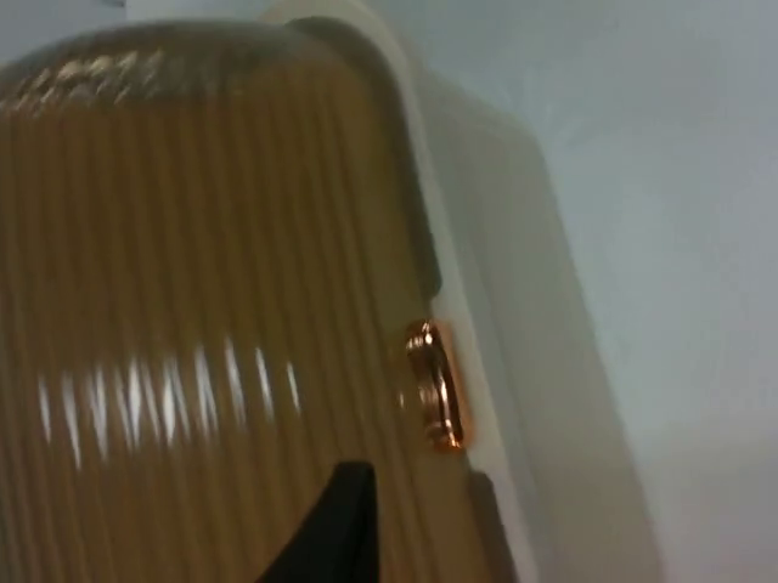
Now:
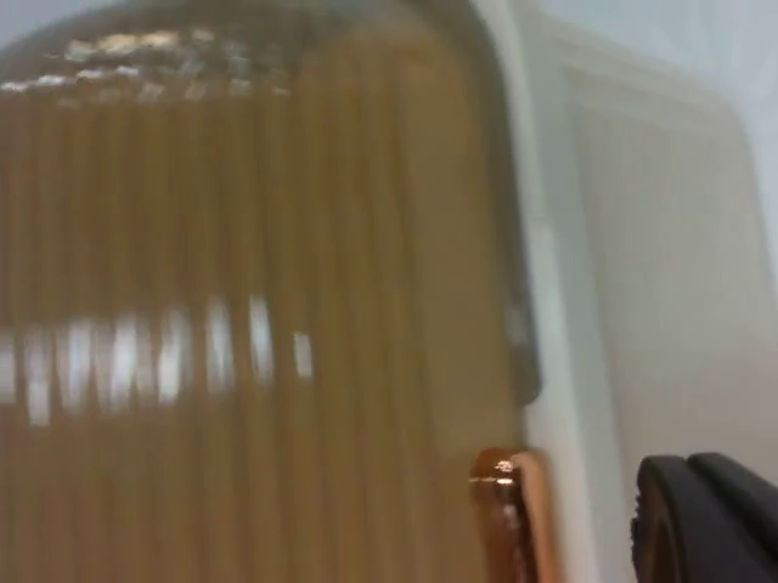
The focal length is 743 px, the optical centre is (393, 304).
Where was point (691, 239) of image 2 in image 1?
[517, 216]
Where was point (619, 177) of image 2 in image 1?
[469, 169]
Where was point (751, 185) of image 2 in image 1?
[552, 177]
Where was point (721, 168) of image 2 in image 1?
[531, 168]
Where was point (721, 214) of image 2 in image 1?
[534, 200]
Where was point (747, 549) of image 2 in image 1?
on the gripper
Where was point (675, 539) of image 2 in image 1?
on the gripper
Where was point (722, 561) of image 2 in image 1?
on the gripper
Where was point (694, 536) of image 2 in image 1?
on the gripper
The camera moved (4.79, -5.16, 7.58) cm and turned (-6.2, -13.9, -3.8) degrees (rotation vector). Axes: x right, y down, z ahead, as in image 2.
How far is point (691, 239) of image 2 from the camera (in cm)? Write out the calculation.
Match in image 1: (517, 216)
Lens distortion: small
Corrected for the turn = (517, 216) rotated by (6.2, 13.9, 3.8) degrees = (728, 138)
Shift in y = 138 - 239 = -101 px
Pixels from centre = 138 - 304 = -166 px
Depth = (focal length * move down - pixels from centre * move ahead) / shift = (743 * (-5.16) - (-166) * 7.58) / (-101) = (-3833.88 - (-1258.28)) / (-101) = -2575.6 / (-101) = 25.5 cm
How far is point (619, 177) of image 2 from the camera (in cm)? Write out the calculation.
Match in image 1: (469, 169)
Lens distortion: small
Corrected for the turn = (469, 169) rotated by (6.2, 13.9, 3.8) degrees = (677, 85)
Shift in y = 85 - 177 = -92 px
Pixels from centre = 85 - 304 = -219 px
Depth = (focal length * move down - pixels from centre * move ahead) / shift = (743 * (-5.16) - (-219) * 7.58) / (-92) = (-3833.88 - (-1660.02)) / (-92) = -2173.86 / (-92) = 23.6 cm
